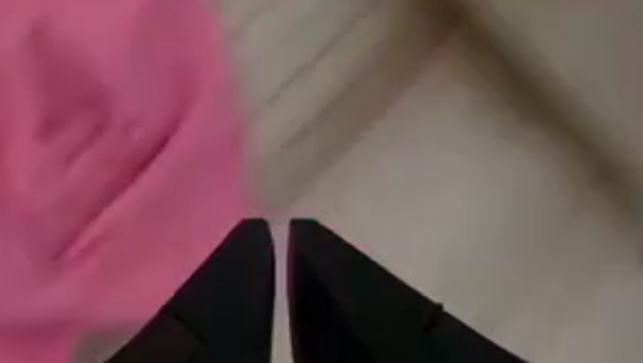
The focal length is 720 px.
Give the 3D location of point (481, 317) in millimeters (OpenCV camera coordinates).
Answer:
(85, 74, 418)

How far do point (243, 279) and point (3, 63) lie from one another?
0.30m

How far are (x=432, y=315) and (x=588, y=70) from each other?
0.36 metres

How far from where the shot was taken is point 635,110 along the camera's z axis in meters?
0.41

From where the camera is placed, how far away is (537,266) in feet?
1.42

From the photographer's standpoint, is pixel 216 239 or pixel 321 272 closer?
pixel 321 272

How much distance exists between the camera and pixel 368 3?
425mm

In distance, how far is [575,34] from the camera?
411 mm

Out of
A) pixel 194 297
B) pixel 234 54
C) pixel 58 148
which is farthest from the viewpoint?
pixel 234 54

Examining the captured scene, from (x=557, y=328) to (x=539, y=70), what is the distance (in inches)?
5.71

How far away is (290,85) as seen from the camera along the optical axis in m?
0.40

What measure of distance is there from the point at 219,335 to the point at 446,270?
356 millimetres

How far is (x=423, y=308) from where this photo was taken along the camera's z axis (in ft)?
0.26

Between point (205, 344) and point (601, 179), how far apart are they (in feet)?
1.40

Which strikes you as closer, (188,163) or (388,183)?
(188,163)

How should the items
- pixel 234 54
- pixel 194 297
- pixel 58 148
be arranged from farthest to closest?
1. pixel 234 54
2. pixel 58 148
3. pixel 194 297

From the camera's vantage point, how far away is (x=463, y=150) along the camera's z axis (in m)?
0.43

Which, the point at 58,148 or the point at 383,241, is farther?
the point at 383,241

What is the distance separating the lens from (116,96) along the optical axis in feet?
1.11

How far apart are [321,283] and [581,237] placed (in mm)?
392

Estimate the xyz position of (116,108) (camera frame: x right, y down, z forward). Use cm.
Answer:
(-10.0, -3.5, 33.9)

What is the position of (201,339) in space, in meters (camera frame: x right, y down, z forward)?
(-0.011, 0.015, 0.068)

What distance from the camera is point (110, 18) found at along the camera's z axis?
0.35 metres
